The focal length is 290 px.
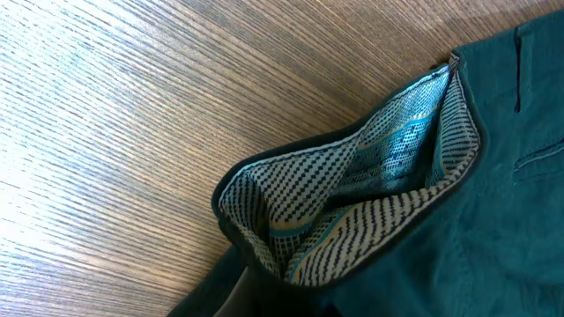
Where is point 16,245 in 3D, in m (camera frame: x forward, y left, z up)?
(0.130, 0.122, -0.039)

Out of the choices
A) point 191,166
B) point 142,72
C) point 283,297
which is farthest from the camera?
point 191,166

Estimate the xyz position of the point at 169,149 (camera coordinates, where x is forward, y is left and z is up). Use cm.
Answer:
(13.5, 5.4, 0.5)

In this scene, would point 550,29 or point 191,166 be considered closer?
point 191,166

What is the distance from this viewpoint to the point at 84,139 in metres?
0.123

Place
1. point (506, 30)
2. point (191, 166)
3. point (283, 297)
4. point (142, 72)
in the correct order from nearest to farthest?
point (283, 297)
point (142, 72)
point (191, 166)
point (506, 30)

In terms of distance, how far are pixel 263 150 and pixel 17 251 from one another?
12.3 centimetres

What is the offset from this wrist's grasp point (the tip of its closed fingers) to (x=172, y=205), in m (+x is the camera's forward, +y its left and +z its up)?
(0.050, 0.055, 0.010)

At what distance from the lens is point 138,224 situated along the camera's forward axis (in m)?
0.143

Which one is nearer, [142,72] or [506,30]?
[142,72]

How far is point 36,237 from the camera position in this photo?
5.15 inches

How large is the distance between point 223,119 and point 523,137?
0.666ft

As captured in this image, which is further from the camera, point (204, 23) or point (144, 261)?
point (144, 261)

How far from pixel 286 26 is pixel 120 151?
0.313 ft

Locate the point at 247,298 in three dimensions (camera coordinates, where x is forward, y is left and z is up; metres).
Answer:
(0.062, 0.008, -0.030)

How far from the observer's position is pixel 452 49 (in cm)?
16.3

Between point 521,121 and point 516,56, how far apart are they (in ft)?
0.144

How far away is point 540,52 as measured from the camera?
0.176 meters

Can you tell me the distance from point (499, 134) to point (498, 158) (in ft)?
0.060

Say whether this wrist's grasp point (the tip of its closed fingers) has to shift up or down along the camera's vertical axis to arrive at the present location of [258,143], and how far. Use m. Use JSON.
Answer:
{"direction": "up", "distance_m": 0.042}

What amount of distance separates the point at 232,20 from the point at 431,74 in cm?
10.9

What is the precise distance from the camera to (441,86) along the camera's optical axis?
0.154m

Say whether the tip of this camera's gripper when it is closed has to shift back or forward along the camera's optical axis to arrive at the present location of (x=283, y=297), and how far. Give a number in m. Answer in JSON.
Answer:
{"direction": "back", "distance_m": 0.031}

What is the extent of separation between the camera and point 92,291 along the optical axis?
0.148m

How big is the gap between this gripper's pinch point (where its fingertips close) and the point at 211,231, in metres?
0.073

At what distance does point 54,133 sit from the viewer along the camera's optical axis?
11.9 cm

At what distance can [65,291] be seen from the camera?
144 mm
